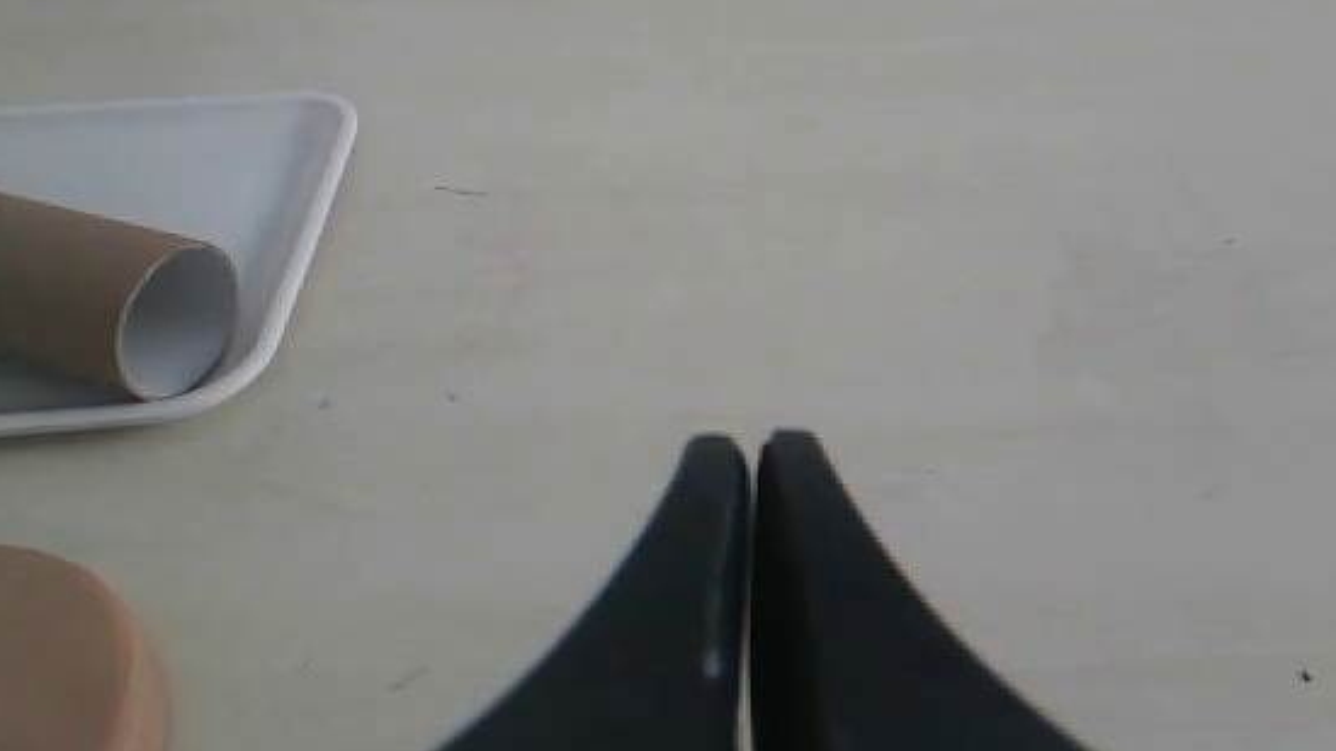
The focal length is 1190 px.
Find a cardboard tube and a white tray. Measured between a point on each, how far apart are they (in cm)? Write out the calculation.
Cardboard tube: pixel (103, 300), depth ≈ 35.8 cm
White tray: pixel (234, 171), depth ≈ 48.7 cm
Difference in the image plane ≈ 4.5 cm
Depth difference = 48.7 - 35.8 = 12.9 cm
Total distance = √(difference in the image plane² + depth difference²) = √(4.5² + 12.9²) = 13.7 cm
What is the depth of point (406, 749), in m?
0.285
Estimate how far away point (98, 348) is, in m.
0.359
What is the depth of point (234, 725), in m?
0.291
